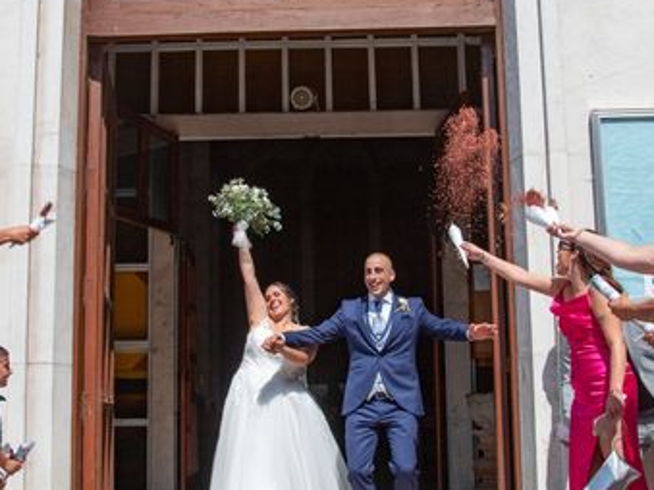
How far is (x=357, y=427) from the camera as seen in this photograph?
20.2 feet

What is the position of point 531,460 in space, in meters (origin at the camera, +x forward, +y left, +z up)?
(5.65, -1.23, -1.30)

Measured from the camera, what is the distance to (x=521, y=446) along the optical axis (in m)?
5.72

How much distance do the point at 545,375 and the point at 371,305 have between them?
1279 mm

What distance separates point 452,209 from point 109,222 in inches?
96.0

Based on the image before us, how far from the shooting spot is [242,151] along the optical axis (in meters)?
14.8

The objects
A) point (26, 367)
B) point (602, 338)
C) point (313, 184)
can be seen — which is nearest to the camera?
point (602, 338)

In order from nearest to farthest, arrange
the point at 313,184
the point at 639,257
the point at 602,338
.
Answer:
the point at 639,257
the point at 602,338
the point at 313,184

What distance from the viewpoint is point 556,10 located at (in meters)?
5.94

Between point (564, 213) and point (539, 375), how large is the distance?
100 cm

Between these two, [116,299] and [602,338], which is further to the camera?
[116,299]

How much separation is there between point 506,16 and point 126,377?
179 inches

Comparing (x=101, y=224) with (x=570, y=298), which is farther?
(x=101, y=224)

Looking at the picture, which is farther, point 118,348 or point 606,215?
point 118,348

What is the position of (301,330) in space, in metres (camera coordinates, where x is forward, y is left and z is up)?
(6.41, 0.17, -0.59)

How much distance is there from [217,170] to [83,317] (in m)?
8.26

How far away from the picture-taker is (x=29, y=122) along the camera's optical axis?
233 inches

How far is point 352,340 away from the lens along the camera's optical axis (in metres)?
6.31

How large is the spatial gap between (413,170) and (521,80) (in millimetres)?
9729

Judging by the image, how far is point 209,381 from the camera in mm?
13163

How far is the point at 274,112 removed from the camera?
29.4 feet

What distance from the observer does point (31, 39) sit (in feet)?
19.7

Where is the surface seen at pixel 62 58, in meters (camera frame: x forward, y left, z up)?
(6.06, 1.73, 1.22)
